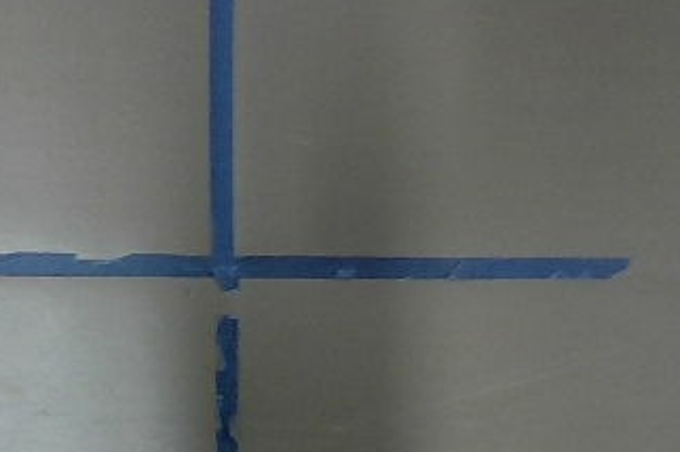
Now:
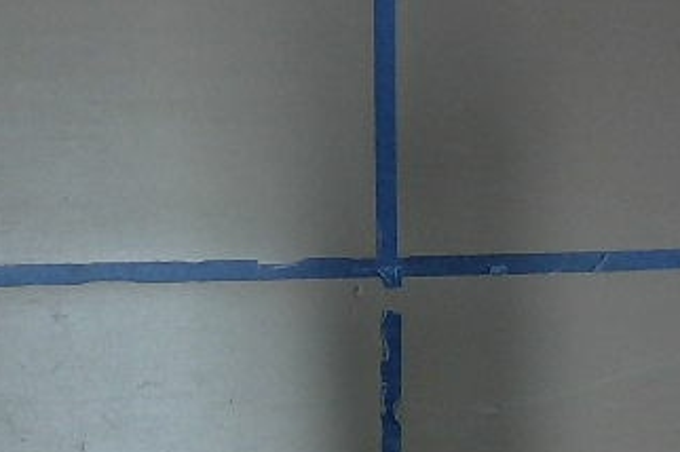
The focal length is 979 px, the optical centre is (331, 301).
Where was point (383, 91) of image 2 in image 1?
[220, 74]
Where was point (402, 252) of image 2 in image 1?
[239, 251]
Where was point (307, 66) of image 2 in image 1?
[136, 42]
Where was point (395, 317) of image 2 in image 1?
[232, 323]
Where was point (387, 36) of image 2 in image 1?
[225, 14]
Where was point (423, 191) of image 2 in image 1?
[264, 184]
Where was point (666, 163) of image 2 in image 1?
[525, 164]
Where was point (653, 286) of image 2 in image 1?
[511, 296]
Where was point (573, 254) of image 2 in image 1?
[426, 259]
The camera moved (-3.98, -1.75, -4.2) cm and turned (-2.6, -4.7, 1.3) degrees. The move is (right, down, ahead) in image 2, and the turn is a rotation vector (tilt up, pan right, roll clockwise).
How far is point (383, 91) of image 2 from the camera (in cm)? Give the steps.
In image 1: (220, 74)
Lens distortion: small
With the camera's turn undone = (220, 74) rotated by (2.6, 4.7, -1.3) degrees = (294, 30)
Shift in x = 294 - 383 = -89 px
Pixels from centre = 294 - 331 = -37 px
Depth = (focal length * move right - pixels from centre * move ahead) / shift = (979 * (-3.98) - (-37) * (-4.2)) / (-89) = (-3896.42 - 155.4) / (-89) = -4051.82 / (-89) = 45.5 cm
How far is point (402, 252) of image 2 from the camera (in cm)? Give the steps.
In image 1: (239, 251)
Lens distortion: small
With the camera's turn undone = (239, 251) rotated by (2.6, 4.7, -1.3) degrees = (318, 208)
Shift in x = 318 - 402 = -84 px
Pixels from centre = 318 - 331 = -13 px
Depth = (focal length * move right - pixels from centre * move ahead) / shift = (979 * (-3.98) - (-13) * (-4.2)) / (-84) = (-3896.42 - 54.6) / (-84) = -3951.02 / (-84) = 47.0 cm
